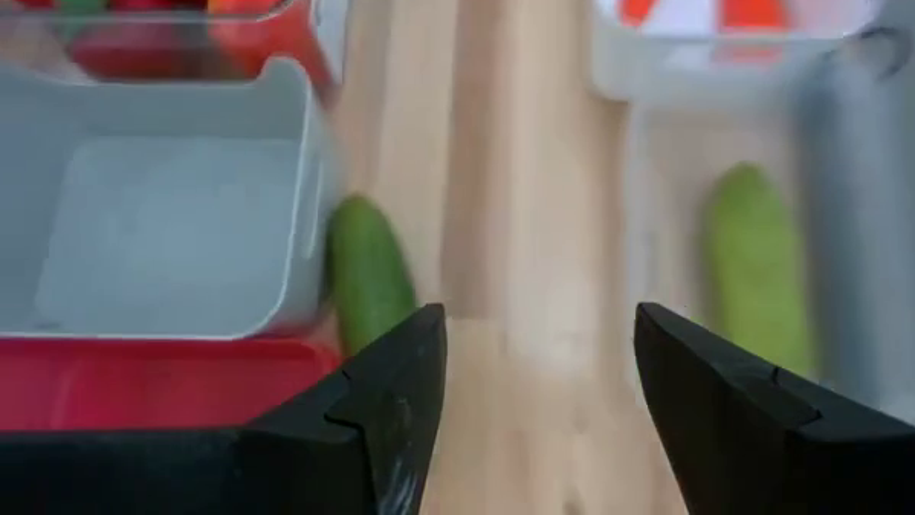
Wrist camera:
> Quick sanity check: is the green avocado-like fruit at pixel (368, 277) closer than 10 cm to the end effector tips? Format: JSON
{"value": false}
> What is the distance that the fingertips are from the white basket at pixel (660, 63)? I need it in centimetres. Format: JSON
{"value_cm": 21.1}
